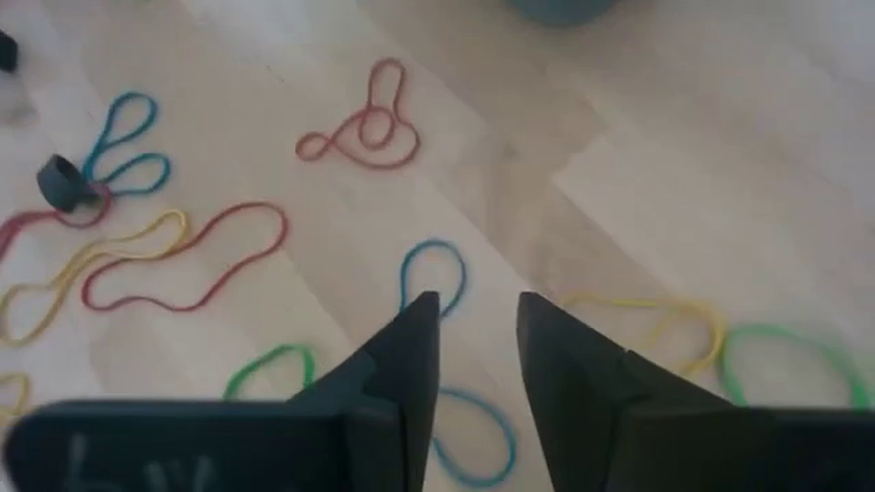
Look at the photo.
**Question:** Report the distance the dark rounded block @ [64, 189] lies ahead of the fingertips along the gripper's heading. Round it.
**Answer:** roughly 19 centimeters

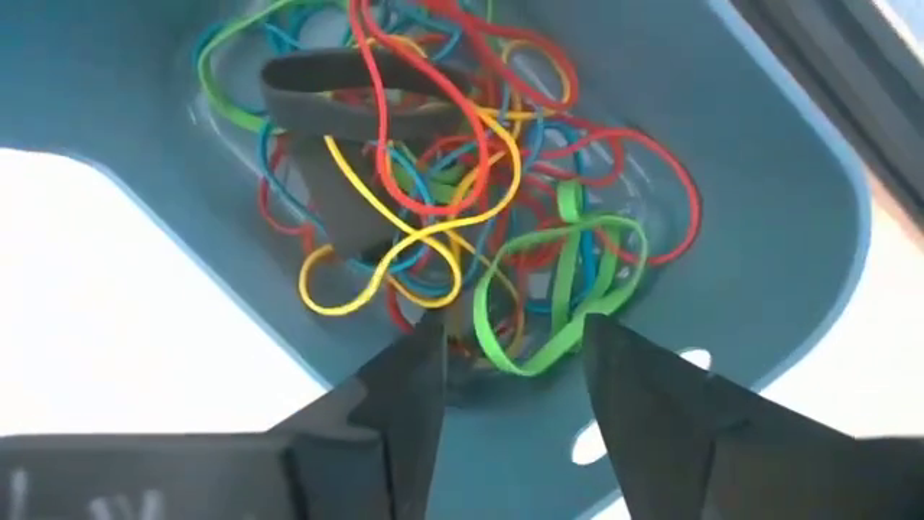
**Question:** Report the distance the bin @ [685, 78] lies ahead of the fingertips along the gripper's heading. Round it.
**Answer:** roughly 4 centimeters

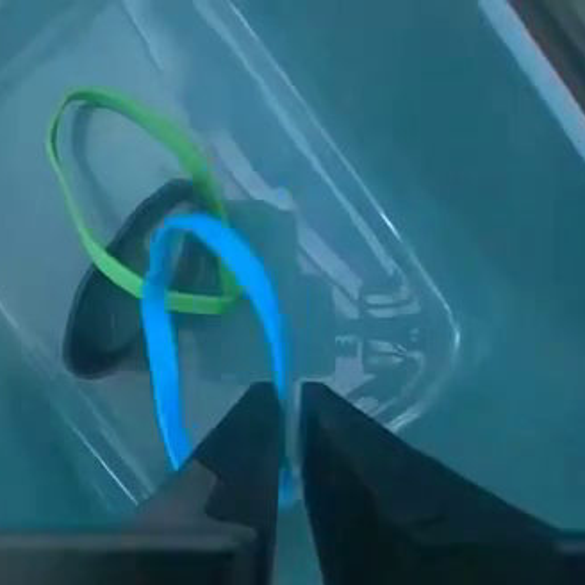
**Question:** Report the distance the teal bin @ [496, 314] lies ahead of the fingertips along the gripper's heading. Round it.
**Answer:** roughly 5 centimeters

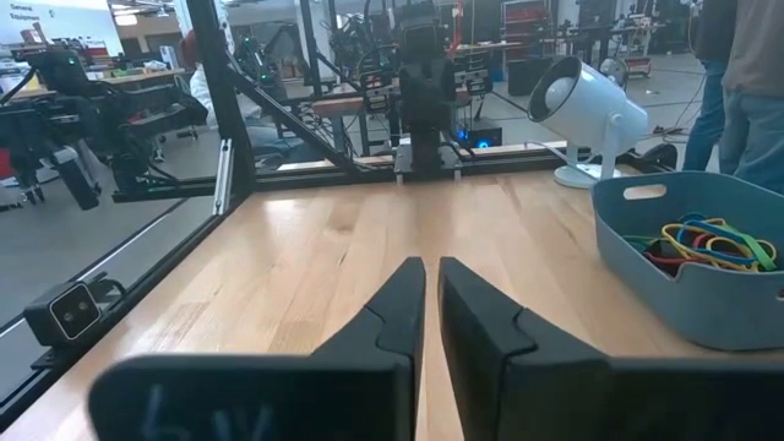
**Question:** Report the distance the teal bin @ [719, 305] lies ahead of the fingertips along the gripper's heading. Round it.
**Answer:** roughly 15 centimeters

